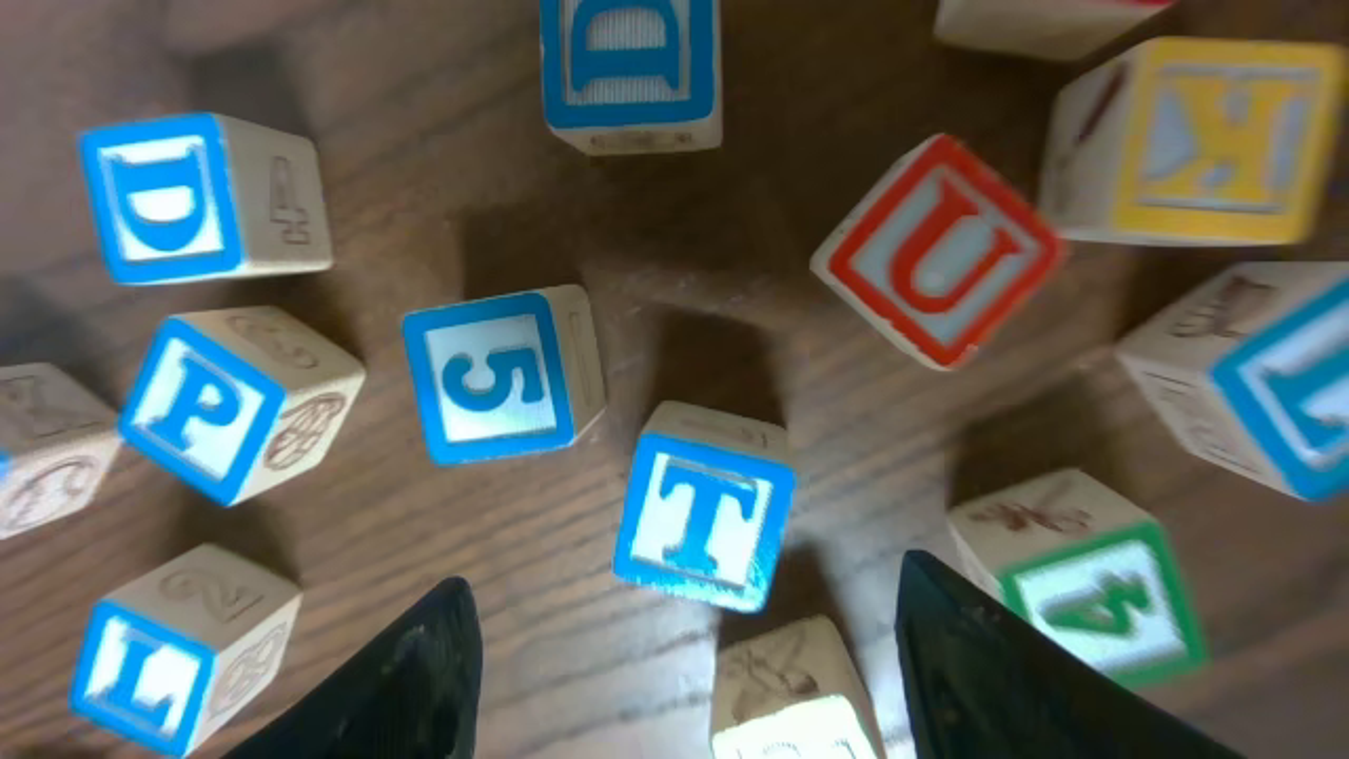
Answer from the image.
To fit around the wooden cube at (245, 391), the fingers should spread 4.3 cm.
